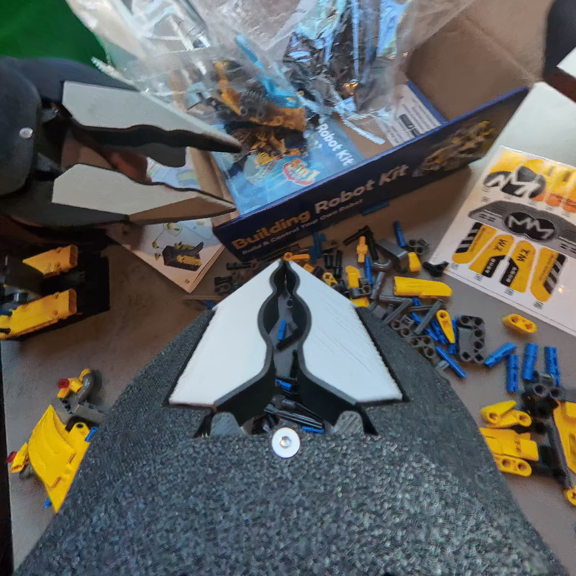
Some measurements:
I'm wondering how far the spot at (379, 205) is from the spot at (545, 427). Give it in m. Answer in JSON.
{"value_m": 0.186}

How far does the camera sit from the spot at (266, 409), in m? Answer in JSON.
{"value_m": 0.176}

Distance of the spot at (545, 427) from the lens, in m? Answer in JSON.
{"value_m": 0.146}

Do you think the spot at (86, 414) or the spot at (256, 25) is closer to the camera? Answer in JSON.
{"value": "spot at (86, 414)"}

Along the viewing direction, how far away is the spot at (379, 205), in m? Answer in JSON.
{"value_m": 0.210}

